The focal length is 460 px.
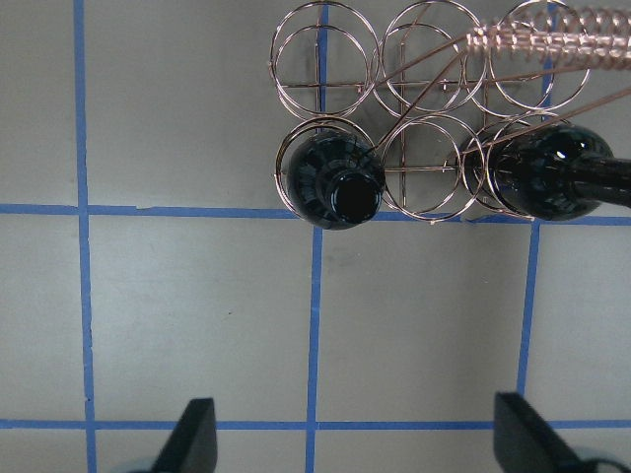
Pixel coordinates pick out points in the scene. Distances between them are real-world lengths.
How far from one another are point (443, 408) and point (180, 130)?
0.42 m

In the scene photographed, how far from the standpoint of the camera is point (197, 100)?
0.46m

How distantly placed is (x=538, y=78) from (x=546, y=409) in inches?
14.56

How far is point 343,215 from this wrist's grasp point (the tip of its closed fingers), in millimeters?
99

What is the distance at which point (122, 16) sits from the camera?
449 millimetres

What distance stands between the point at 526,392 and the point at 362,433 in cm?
19.3

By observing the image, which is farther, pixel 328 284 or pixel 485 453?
pixel 485 453

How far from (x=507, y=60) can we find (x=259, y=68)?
0.26 meters

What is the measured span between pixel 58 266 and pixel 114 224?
2.96 inches

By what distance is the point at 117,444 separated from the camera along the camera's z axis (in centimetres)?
50.5

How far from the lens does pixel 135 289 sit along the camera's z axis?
19.06 inches

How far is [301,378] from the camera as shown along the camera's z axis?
0.51 m

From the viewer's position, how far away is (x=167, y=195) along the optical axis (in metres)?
0.47

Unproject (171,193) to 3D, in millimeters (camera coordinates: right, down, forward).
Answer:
(-156, -42, 473)

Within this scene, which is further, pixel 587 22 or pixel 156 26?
pixel 156 26

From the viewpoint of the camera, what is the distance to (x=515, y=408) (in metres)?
0.13

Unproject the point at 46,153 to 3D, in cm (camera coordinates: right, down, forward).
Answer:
(-27.9, -8.2, 46.2)

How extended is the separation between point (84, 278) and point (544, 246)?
1.626 ft

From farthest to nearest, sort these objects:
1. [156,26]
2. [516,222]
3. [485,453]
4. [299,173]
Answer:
1. [485,453]
2. [516,222]
3. [156,26]
4. [299,173]

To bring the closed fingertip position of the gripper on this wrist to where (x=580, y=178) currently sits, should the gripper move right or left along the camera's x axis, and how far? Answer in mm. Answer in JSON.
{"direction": "right", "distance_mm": 157}

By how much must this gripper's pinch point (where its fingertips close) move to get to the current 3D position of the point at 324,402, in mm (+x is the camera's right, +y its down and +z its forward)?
(-7, 129, 350)

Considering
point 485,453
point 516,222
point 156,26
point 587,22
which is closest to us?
point 587,22

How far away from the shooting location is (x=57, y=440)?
501mm

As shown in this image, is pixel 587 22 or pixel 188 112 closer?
pixel 587 22

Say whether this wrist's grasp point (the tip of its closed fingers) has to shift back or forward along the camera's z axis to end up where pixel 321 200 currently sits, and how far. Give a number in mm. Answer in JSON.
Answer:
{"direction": "forward", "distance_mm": 137}

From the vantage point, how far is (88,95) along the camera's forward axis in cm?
45.7

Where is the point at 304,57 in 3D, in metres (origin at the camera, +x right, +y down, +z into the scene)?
(-0.018, -0.179, 0.462)
